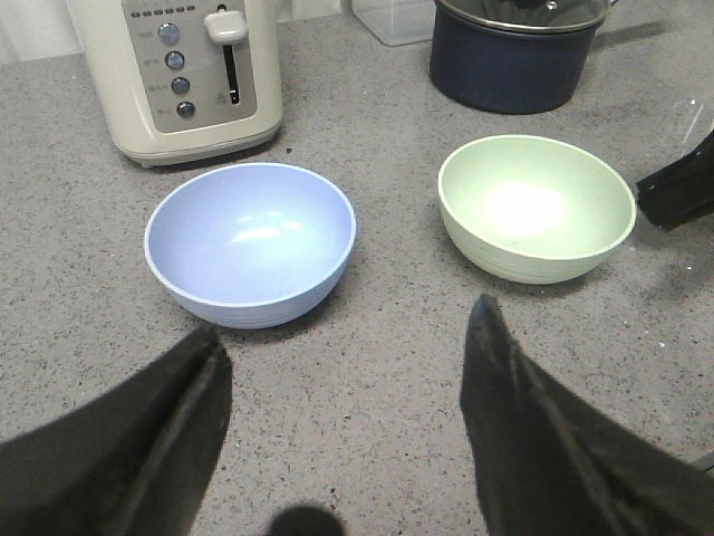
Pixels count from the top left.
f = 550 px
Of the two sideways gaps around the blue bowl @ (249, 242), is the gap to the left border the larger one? no
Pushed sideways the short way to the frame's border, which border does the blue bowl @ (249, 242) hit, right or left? left
